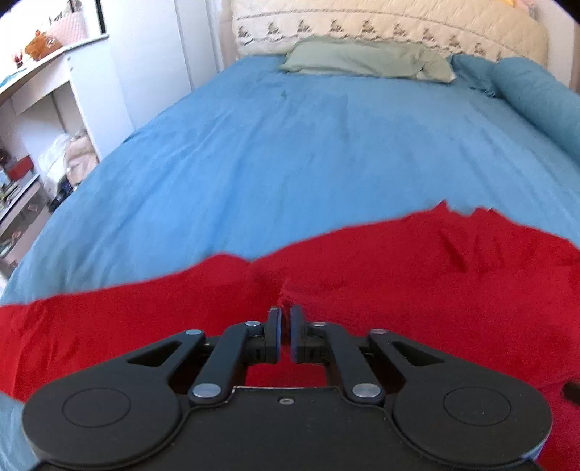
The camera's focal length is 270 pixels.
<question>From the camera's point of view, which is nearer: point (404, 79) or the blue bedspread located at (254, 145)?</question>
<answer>The blue bedspread located at (254, 145)</answer>
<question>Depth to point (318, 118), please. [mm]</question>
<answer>457 mm</answer>
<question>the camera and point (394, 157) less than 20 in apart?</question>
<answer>Yes</answer>
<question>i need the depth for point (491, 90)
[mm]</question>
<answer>660 mm</answer>
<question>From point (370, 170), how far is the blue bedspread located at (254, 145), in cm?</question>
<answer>18.2 cm</answer>
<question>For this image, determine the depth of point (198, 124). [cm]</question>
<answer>46.7 cm</answer>
